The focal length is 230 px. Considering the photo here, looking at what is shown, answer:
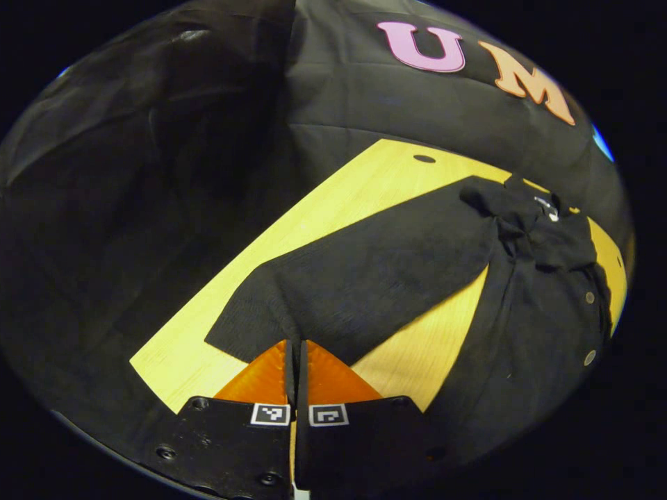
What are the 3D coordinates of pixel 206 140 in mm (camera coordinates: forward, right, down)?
(373, -270, -282)

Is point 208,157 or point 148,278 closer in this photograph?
point 148,278

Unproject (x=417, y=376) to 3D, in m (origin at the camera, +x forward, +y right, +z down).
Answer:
(0.123, 0.064, 0.099)

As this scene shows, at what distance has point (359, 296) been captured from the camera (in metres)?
0.173

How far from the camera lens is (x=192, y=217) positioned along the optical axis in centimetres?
41.1

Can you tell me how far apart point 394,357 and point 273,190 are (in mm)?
712

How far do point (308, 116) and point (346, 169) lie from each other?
1.751 feet

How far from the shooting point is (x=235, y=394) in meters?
0.067

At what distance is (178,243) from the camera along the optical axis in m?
0.394

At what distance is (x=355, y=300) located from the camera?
0.560 ft

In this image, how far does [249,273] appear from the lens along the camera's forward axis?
0.191 m

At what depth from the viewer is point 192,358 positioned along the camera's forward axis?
4.80 inches

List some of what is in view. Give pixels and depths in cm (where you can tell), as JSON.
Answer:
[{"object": "sleeve", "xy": [370, 278], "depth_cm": 18.7}, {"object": "collar", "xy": [526, 215]}, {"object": "pale wooden worktop", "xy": [342, 201], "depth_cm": 28.3}]

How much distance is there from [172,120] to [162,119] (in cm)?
2.6

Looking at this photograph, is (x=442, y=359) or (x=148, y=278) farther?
(x=148, y=278)

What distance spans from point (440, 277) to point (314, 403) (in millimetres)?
163

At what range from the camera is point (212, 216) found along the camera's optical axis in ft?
1.551

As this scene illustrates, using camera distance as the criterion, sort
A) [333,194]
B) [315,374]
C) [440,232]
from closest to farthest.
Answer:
[315,374]
[440,232]
[333,194]
